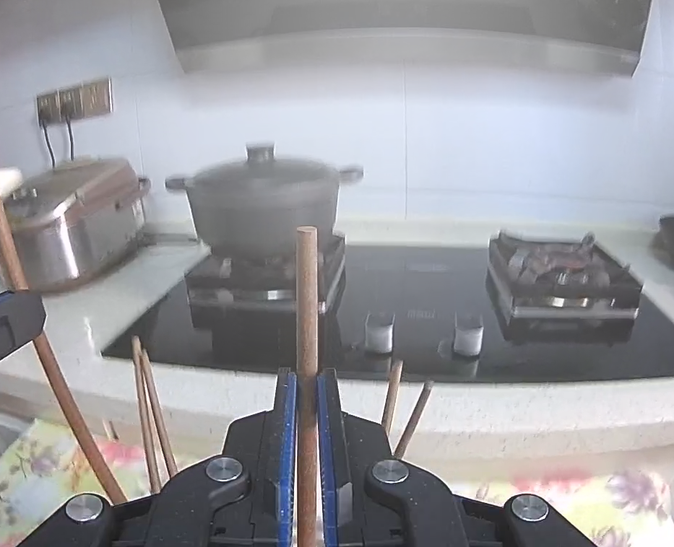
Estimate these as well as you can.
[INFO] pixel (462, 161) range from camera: 86.5 cm.
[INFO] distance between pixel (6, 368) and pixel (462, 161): 87.8 cm.
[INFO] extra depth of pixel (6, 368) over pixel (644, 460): 7.8 cm.
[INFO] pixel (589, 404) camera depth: 39.3 cm.
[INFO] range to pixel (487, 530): 7.1 cm.
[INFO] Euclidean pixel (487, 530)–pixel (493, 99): 88.6 cm.
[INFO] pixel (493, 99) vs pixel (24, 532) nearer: Pixel (24, 532).
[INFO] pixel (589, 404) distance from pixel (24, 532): 61.1 cm.
